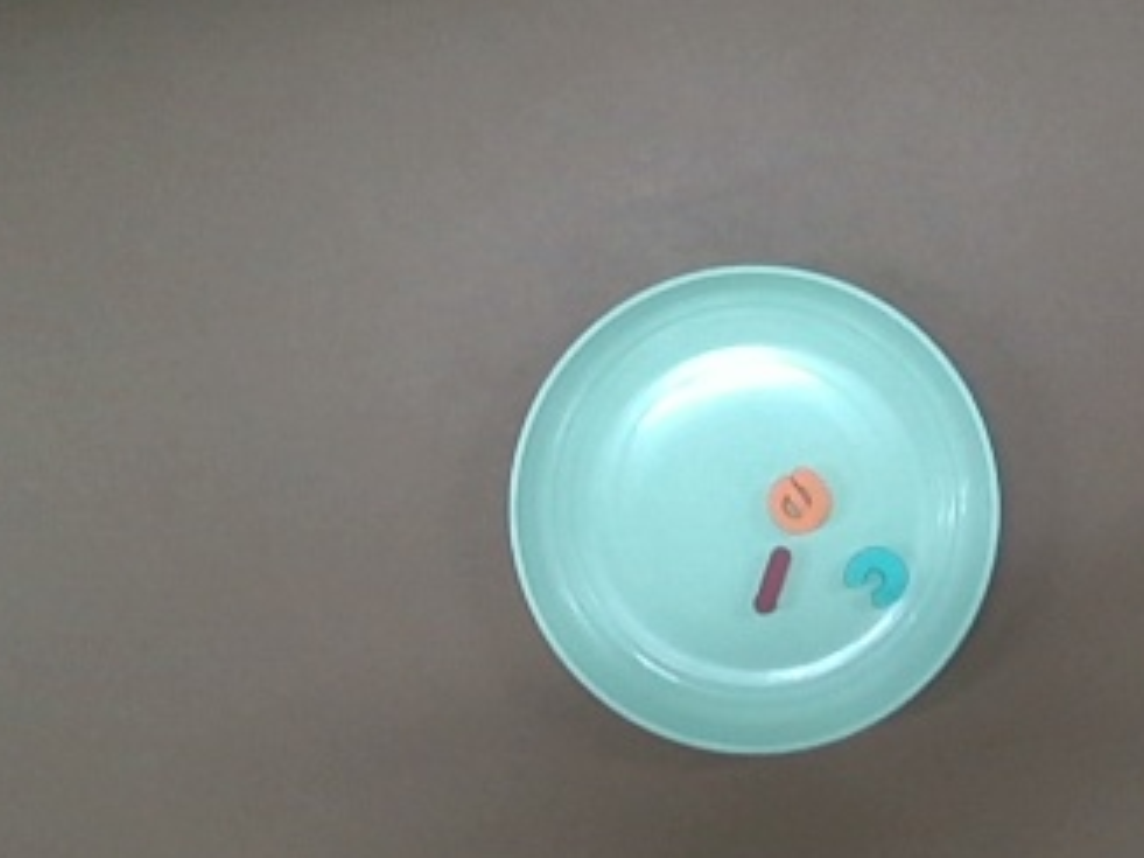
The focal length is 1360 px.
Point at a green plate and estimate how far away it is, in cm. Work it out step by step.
Location: (753, 478)
Opposite edges: (512, 509), (998, 509)
Size in the image = 998 − 512 = 486 px
Actual size ≈ 19.7 cm
Distance = focal length × actual size / size in the image = 1360 × 19.7 / 486 = 55.1 cm
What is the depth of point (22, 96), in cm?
57.6
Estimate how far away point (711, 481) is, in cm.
56.5
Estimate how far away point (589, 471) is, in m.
0.561
